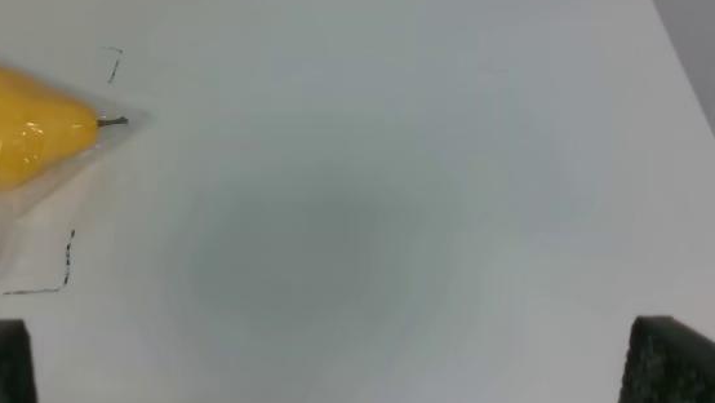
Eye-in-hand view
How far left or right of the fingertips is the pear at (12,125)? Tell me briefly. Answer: Roughly 0.174 m left.
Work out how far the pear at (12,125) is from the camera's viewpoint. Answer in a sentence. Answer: Its depth is about 0.465 m.
